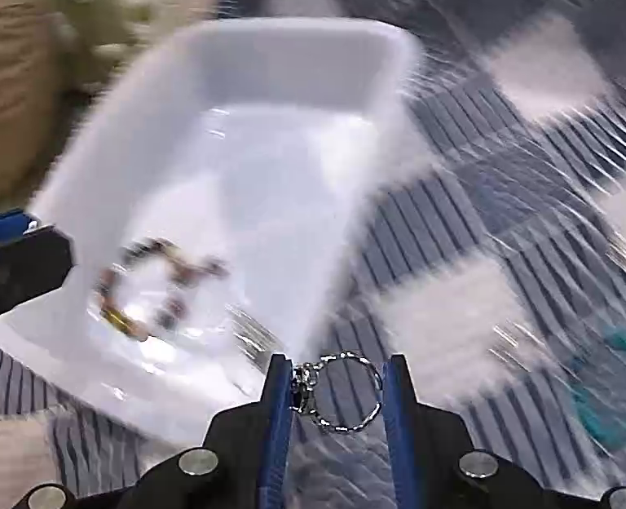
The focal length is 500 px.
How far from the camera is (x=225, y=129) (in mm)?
395

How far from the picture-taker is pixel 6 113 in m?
0.312

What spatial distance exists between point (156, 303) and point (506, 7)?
32.4 cm

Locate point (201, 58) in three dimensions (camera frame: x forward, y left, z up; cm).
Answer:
(37.9, 9.1, 15.8)

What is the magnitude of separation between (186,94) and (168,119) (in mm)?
28

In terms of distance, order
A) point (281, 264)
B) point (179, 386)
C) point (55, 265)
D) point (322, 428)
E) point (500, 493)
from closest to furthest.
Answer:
point (500, 493) < point (55, 265) < point (322, 428) < point (179, 386) < point (281, 264)

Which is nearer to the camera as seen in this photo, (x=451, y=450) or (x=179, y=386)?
(x=451, y=450)

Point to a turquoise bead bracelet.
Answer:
(618,391)

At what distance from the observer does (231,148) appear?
38.1 centimetres

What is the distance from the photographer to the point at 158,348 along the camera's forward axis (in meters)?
0.303

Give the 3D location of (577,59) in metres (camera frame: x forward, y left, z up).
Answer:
(0.313, -0.194, 0.143)

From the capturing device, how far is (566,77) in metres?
0.325

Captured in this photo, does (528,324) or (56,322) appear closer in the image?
(528,324)

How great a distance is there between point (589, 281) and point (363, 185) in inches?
5.66

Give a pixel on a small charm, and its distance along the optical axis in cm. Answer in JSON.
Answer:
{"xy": [346, 395], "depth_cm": 26.3}

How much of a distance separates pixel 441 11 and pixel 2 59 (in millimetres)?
325

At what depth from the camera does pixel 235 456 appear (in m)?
0.088

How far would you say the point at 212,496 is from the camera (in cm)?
7.8

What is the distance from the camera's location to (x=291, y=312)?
29.7cm
